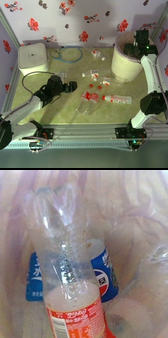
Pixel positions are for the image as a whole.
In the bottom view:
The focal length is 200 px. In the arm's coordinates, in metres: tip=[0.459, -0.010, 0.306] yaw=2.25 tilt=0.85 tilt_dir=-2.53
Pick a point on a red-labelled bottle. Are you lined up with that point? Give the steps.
Red-labelled bottle: at (71, 321)
Where the gripper would land if lowered straight down: (75, 330)
Error right in the picture ≈ -0.004 m
Error up in the picture ≈ 0.008 m
Picture right, in the arm's axes = (cos(yaw), sin(yaw)) = (cos(2.25), sin(2.25)) = (-0.628, 0.778)
Picture up, in the arm's axes = (-sin(yaw), cos(yaw)) = (-0.778, -0.628)
Move = error right × picture right + error up × picture up = -0.004 × (-0.628, 0.778) + 0.008 × (-0.778, -0.628) = (-0.004, -0.008) m
Goal = tip + move = (0.459, -0.010) + (-0.004, -0.008) = (0.455, -0.018) m
Length of the move = √((-0.004)² + (-0.008)²) = 0.009 m
Lined up (within 0.02 m)? 0.009 < 0.02, so yes
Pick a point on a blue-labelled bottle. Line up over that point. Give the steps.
Blue-labelled bottle: at (35, 278)
Where the gripper would land if lowered straight down: (75, 330)
Error right in the picture ≈ -0.052 m
Error up in the picture ≈ 0.066 m
Picture right, in the arm's axes = (cos(yaw), sin(yaw)) = (cos(2.25), sin(2.25)) = (-0.628, 0.778)
Picture up, in the arm's axes = (-sin(yaw), cos(yaw)) = (-0.778, -0.628)
Move = error right × picture right + error up × picture up = -0.052 × (-0.628, 0.778) + 0.066 × (-0.778, -0.628) = (-0.019, -0.082) m
Goal = tip + move = (0.459, -0.010) + (-0.019, -0.082) = (0.440, -0.092) m
Length of the move = √((-0.019)² + (-0.082)²) = 0.084 m
Lined up already (within 0.02 m)? 0.084 ≥ 0.02, so no
